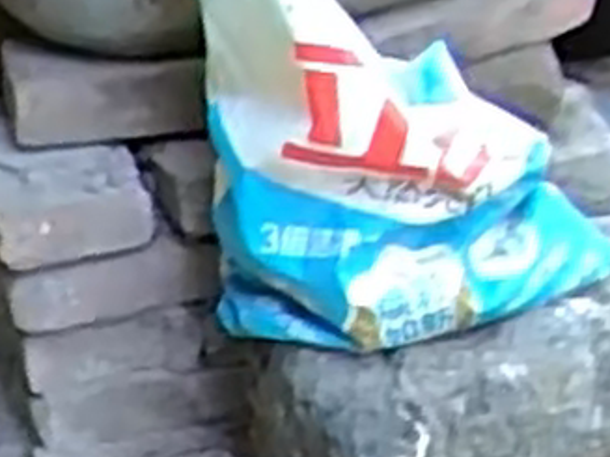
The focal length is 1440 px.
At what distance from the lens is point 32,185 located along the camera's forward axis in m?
1.023

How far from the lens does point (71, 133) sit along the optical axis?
1023mm

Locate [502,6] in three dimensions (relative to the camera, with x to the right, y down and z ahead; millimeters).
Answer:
(142, -161, 1073)

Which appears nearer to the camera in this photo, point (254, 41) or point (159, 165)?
point (254, 41)

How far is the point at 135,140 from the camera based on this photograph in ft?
3.359

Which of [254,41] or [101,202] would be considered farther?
[101,202]

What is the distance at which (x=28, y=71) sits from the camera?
1016 millimetres

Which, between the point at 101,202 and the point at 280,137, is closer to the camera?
the point at 280,137

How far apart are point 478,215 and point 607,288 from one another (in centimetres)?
11.0

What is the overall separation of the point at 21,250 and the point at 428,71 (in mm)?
312

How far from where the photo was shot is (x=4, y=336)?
4.056 feet

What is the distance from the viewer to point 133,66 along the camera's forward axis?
3.358 feet

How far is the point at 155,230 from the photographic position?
1.022 metres

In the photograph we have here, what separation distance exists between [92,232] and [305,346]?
0.586ft

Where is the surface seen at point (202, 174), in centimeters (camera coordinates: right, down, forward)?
(-7.2, -3.8, 101.1)

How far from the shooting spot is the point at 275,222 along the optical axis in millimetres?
914

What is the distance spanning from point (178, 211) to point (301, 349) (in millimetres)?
144

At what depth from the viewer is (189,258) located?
1044mm

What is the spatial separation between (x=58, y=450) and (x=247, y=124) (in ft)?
1.154

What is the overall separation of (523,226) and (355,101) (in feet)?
0.538

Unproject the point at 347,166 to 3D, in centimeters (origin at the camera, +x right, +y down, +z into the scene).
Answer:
(2.5, -3.7, 87.1)
